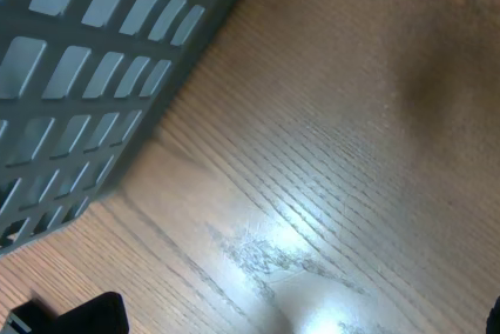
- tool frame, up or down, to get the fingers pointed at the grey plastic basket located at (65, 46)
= up
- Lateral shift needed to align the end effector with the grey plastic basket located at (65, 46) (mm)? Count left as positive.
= 91
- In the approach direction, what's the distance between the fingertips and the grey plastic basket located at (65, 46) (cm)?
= 8.2
